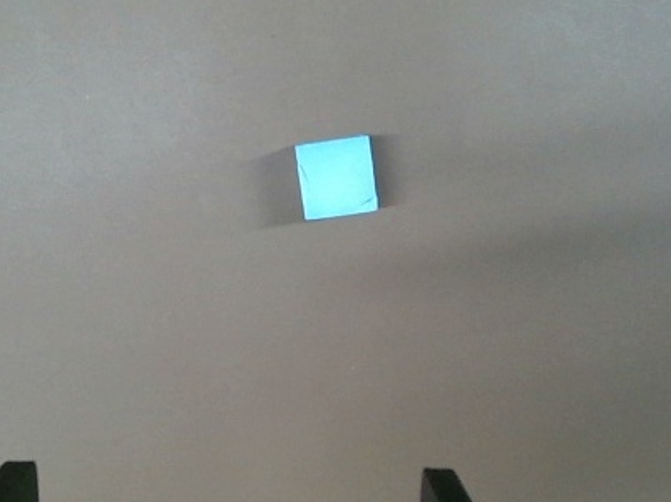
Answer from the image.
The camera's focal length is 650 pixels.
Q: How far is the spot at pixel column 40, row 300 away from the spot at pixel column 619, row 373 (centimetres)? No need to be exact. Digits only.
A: 55
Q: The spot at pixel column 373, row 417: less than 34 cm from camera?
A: No
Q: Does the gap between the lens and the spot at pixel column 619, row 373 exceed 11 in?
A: Yes
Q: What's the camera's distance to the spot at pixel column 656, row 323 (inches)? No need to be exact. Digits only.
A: 25
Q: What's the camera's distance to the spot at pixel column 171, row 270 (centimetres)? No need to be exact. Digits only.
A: 59
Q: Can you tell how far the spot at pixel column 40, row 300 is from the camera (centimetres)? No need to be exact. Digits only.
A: 59
